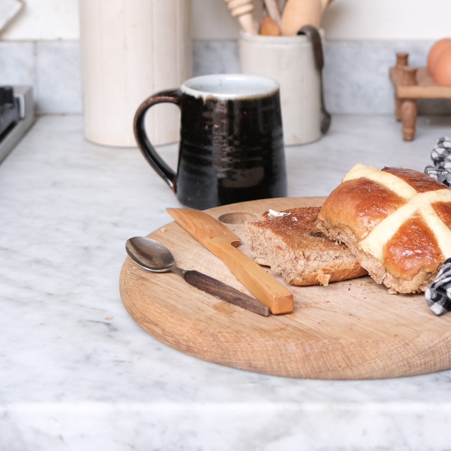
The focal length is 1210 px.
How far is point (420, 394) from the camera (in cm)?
71.6
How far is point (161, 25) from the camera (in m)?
1.105
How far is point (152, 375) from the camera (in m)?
0.728
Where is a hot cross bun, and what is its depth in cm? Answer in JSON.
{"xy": [402, 224], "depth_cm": 78.3}
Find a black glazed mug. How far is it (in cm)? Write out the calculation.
Position in the image: (222, 140)
Edge pixels: (138, 107), (285, 168)
Size in pixels = sqrt((285 - 138)**2 + (168 - 107)**2) = 159 px
Actual size ~ 12.0 cm
Depth = focal length * actual size / size in pixels = 1210 * 12.0 / 159 = 91.3 cm
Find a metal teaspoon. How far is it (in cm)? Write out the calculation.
Position in the image: (200, 280)
Edge pixels: (126, 242), (268, 314)
Size in pixels = sqrt((268 - 126)**2 + (314 - 242)**2) = 159 px
Actual size ~ 10.6 cm
Depth = focal length * actual size / size in pixels = 1210 * 10.6 / 159 = 80.7 cm
